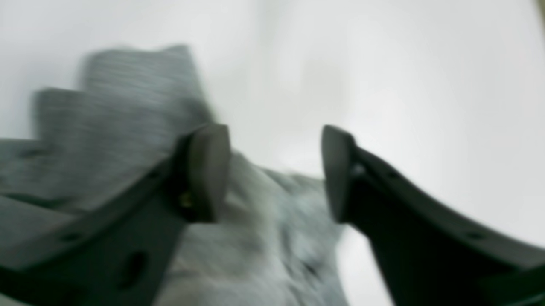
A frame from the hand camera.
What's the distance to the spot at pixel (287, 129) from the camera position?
0.223 m
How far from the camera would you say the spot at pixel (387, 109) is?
0.240 m
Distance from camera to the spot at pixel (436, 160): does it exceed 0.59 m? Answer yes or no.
no
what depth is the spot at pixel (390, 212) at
0.070 m
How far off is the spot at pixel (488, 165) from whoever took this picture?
0.257 m
